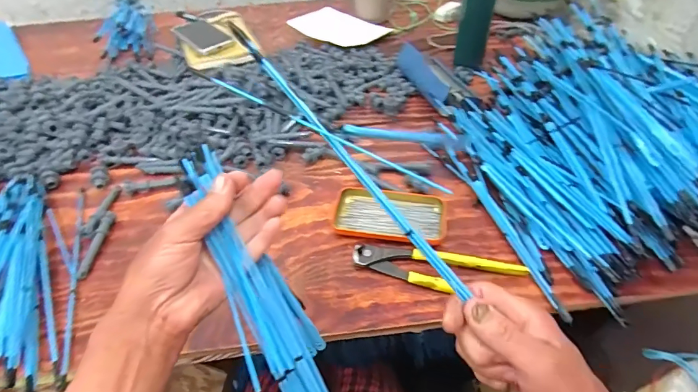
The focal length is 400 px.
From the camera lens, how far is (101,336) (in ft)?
0.888

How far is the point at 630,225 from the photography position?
1.478 feet

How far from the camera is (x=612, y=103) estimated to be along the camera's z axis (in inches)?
19.74

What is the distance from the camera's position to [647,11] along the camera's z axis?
81.6 cm

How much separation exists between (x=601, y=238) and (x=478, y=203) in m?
0.148

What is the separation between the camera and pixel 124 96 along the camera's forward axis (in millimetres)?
714

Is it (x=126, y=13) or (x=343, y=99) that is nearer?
(x=343, y=99)

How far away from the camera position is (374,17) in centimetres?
100.6

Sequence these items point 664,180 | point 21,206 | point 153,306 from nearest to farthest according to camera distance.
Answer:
point 153,306 < point 664,180 < point 21,206

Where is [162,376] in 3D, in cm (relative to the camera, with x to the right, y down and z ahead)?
(-13.3, 12.9, 28.5)

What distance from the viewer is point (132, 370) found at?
0.892 feet

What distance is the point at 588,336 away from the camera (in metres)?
1.026

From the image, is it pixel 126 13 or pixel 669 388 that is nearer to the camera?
pixel 669 388

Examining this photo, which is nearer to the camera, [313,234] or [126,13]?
[313,234]

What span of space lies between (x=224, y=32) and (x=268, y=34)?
0.388ft

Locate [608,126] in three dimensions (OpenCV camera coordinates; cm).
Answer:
(32.2, -8.6, 49.5)

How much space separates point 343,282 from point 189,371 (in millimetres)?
485

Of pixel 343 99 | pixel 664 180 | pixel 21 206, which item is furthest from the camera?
pixel 343 99

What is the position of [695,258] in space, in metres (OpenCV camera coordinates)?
(0.420, 0.075, 0.483)

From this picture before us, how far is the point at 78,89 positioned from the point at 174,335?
663 millimetres

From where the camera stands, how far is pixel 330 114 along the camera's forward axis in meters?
0.702

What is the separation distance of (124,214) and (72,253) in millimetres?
77

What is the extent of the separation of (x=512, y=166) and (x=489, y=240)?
116mm
